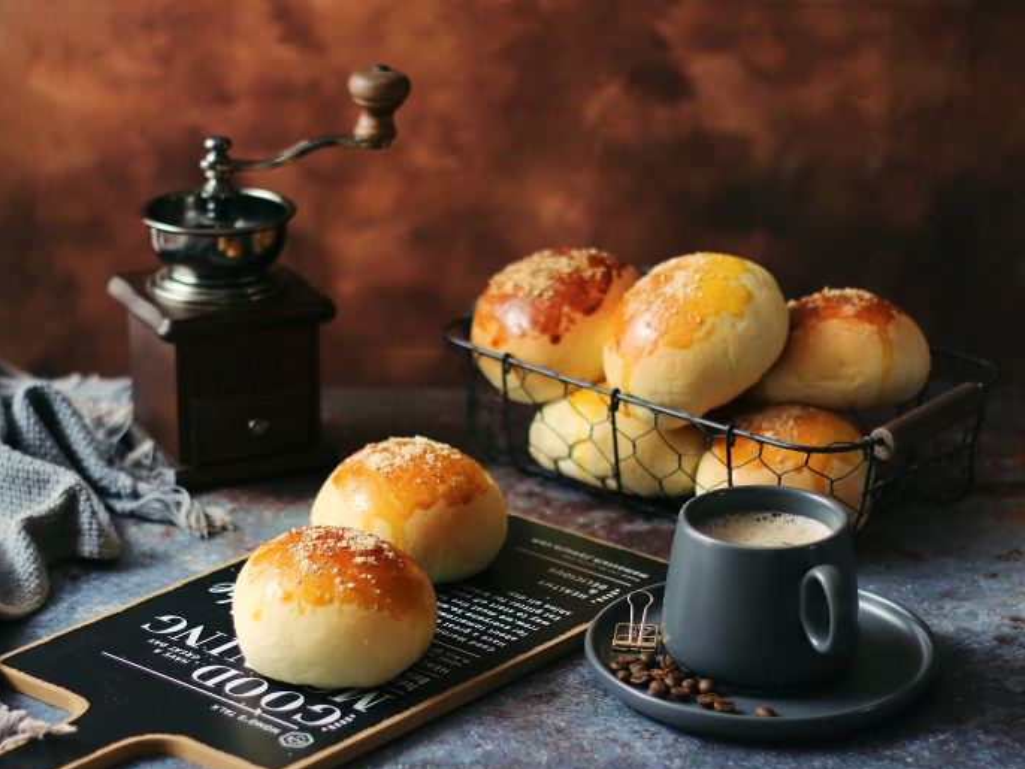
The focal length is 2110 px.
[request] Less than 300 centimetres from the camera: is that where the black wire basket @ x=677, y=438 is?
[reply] yes
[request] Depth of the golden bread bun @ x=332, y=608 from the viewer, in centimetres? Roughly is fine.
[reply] The golden bread bun @ x=332, y=608 sits about 90 centimetres away.
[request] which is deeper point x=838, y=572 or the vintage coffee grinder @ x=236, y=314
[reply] Looks like the vintage coffee grinder @ x=236, y=314.
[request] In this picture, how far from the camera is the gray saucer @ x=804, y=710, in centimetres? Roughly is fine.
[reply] Its depth is about 89 centimetres.
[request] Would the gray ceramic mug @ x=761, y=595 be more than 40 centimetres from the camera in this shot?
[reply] yes
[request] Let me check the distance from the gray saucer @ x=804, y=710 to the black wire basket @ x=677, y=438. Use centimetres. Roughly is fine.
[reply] 23 centimetres or so.
